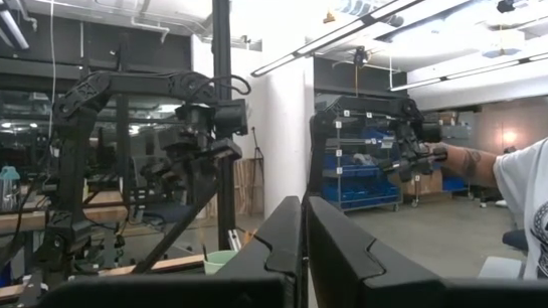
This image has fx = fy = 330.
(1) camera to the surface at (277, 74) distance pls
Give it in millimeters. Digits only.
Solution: 4507
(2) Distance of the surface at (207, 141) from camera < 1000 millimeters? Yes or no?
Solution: yes
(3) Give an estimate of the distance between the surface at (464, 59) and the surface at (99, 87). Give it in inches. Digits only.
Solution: 221.8
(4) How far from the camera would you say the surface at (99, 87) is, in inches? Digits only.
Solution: 25.9
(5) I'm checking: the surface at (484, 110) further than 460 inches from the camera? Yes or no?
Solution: no
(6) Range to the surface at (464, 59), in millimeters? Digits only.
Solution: 5002
